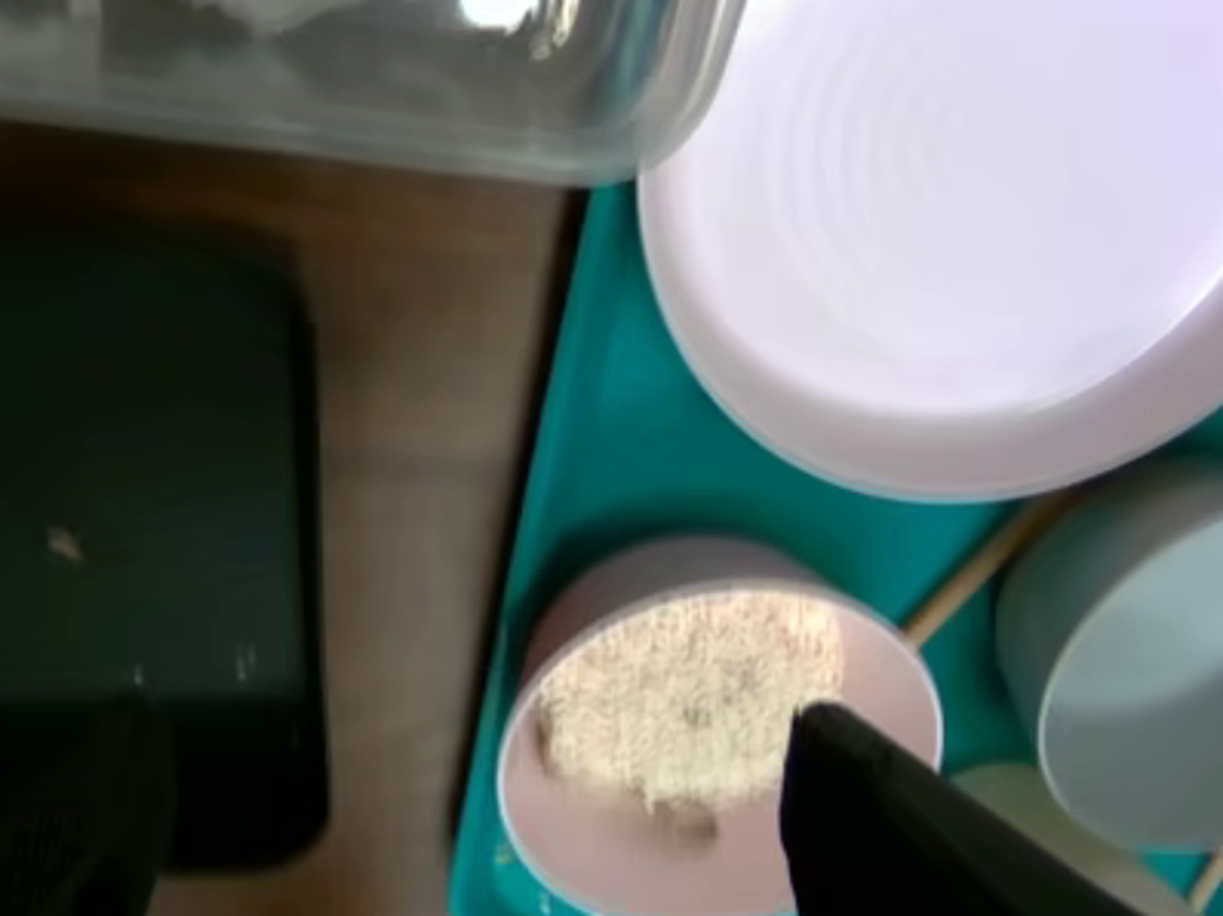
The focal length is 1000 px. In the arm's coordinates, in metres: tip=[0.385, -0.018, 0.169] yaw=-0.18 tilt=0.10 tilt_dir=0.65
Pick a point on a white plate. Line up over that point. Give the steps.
White plate: at (1015, 204)
Spot straight below the gripper: (434, 266)
Error right in the picture ≈ 0.148 m
Error up in the picture ≈ 0.017 m
Picture right, in the arm's axes = (cos(yaw), sin(yaw)) = (cos(-0.18), sin(-0.18)) = (0.984, -0.179)
Picture up, in the arm's axes = (-sin(yaw), cos(yaw)) = (0.179, 0.984)
Move = error right × picture right + error up × picture up = 0.148 × (0.984, -0.179) + 0.017 × (0.179, 0.984) = (0.149, -0.010) m
New position = tip + move = (0.385, -0.018) + (0.149, -0.010) = (0.534, -0.028) m
Distance to move = √(0.149² + (-0.010)²) = 0.149 m
Lined up before the move (within 0.02 m)? 0.149 ≥ 0.02, so no
